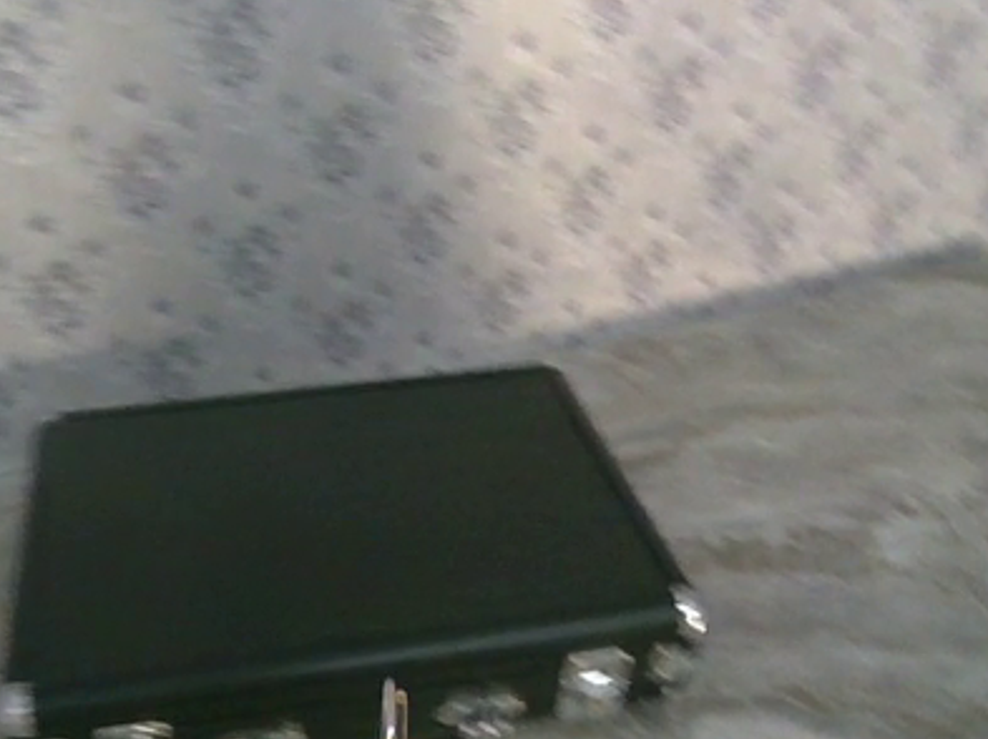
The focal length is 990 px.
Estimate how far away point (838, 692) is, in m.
0.468
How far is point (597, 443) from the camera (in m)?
0.509
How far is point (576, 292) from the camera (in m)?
0.705
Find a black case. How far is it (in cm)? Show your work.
Location: (242, 559)
Opposite edges: (14, 607), (656, 534)
Apparent span = sqrt((656 - 14)^2 + (607 - 534)^2) = 646 px
Real span ≈ 28.9 cm
Depth = focal length * real span / apparent span = 990 * 28.9 / 646 = 44.3 cm
